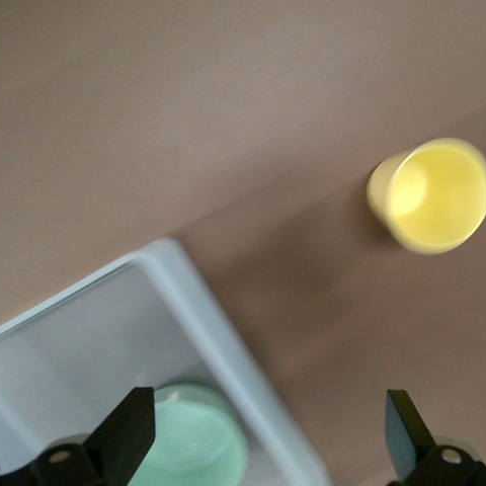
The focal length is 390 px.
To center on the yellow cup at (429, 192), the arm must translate right.
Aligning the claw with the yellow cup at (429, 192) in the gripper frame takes 12.6 centimeters to the right and 9.4 centimeters up.
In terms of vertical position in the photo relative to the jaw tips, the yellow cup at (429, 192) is further up.
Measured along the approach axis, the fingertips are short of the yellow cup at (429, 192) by 18.6 centimeters.
